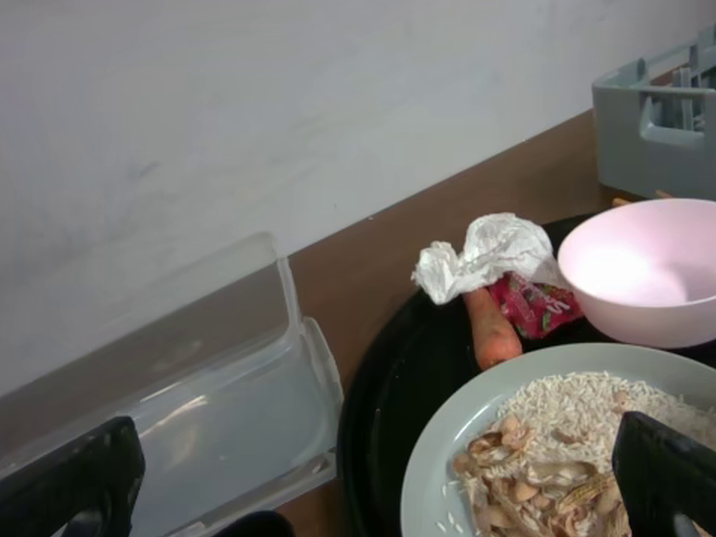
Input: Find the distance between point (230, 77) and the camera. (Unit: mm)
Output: About 554 mm.
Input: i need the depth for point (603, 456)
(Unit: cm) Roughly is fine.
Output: About 23 cm.
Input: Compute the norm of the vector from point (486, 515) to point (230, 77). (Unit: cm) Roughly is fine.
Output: About 50 cm.
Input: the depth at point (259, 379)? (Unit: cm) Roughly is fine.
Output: About 43 cm.
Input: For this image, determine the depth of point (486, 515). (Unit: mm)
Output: About 242 mm.
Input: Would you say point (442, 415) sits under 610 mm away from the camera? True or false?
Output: True.
